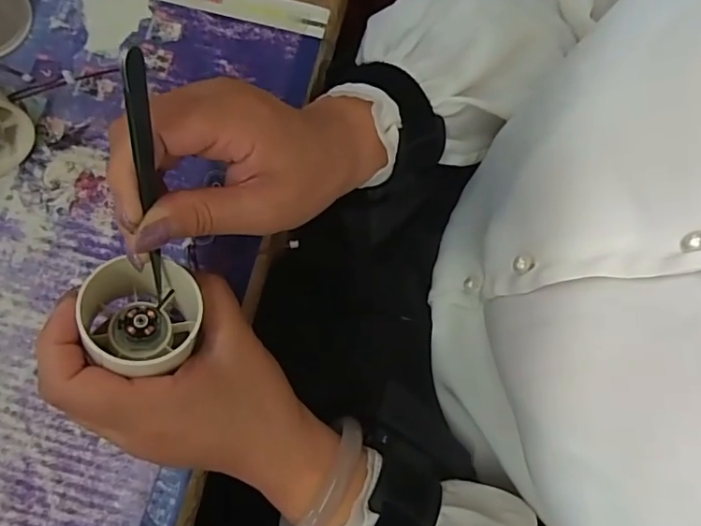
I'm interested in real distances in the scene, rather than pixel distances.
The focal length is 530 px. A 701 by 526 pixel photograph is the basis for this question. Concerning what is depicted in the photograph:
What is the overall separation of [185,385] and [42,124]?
7.79 inches

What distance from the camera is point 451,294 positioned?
0.334 metres

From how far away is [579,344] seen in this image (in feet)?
0.711

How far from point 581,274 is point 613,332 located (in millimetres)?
25

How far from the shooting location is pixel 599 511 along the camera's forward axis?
198mm

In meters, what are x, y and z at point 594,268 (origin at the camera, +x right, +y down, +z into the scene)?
(0.095, 0.002, 0.211)

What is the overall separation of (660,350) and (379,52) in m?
0.217

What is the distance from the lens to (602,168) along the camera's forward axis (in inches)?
8.61

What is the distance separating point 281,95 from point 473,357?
0.196 metres

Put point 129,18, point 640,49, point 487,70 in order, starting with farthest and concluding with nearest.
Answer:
point 129,18 > point 487,70 > point 640,49

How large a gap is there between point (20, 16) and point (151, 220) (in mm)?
225

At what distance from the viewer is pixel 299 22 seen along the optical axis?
1.088 feet

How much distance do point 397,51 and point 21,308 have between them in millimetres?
258

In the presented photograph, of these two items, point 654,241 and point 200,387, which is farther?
point 200,387

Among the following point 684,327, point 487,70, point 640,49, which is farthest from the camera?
point 487,70

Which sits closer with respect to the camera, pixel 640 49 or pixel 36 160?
pixel 640 49

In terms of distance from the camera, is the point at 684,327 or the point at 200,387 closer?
the point at 684,327

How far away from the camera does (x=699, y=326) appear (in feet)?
0.606

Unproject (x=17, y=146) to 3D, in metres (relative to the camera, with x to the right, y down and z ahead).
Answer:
(-0.197, -0.069, 0.300)

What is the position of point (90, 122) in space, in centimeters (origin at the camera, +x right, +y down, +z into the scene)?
(-15.9, -8.6, 31.2)

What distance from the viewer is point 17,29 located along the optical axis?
31.8 cm

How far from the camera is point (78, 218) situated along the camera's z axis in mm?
300

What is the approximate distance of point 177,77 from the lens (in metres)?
0.321
